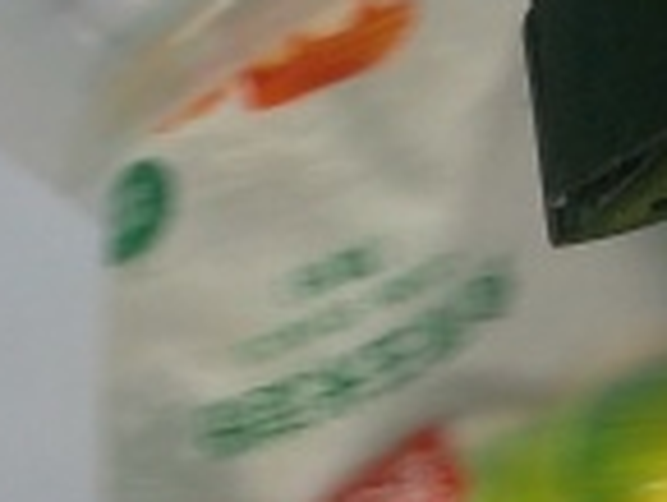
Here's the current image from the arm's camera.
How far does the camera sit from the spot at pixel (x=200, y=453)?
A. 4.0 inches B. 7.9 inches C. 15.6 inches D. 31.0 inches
B. 7.9 inches

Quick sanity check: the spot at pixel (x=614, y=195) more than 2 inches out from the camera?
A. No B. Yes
B. Yes

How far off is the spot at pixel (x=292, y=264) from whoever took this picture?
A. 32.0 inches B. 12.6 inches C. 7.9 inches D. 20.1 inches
C. 7.9 inches

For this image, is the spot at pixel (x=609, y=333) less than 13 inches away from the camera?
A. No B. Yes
B. Yes

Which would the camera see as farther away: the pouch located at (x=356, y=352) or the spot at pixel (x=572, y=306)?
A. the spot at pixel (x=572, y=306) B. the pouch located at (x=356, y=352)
B. the pouch located at (x=356, y=352)

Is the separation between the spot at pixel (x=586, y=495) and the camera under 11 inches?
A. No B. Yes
B. Yes

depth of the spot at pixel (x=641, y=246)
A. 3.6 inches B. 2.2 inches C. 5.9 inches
C. 5.9 inches

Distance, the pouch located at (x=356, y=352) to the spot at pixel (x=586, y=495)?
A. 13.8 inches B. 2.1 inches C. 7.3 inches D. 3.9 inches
B. 2.1 inches

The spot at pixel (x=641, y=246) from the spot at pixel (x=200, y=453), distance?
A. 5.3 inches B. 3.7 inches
B. 3.7 inches

